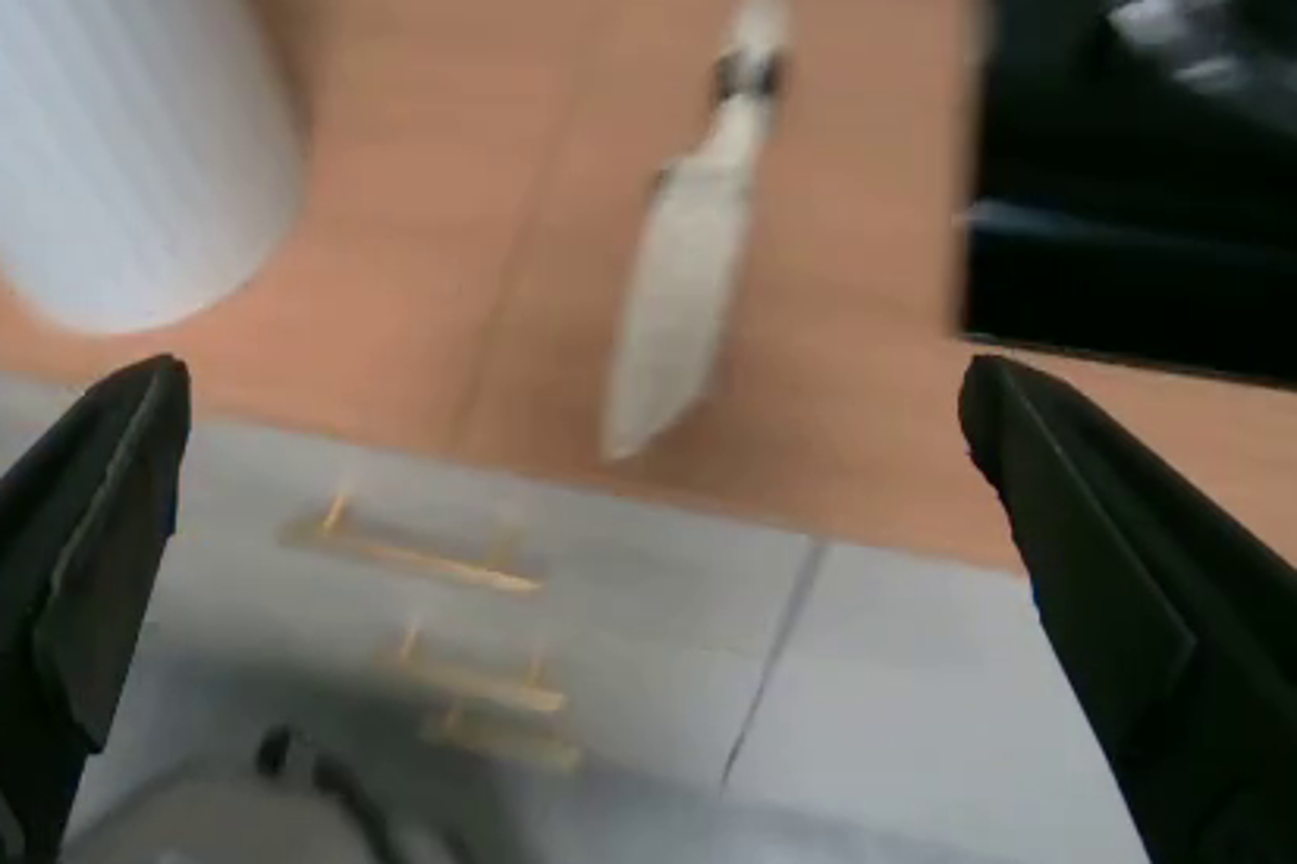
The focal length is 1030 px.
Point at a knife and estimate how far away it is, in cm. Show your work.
Location: (692, 259)
Opposite edges: (649, 214), (746, 241)
Apparent size = √((746 − 649)² + (241 − 214)²) = 101 px
True size ≈ 4.7 cm
Depth = focal length × true size / apparent size = 1030 × 4.7 / 101 = 47.9 cm
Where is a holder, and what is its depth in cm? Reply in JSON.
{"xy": [23, 76], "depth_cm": 34.3}
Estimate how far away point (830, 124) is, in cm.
50.7
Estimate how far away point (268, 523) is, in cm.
65.2
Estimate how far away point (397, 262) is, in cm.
49.5
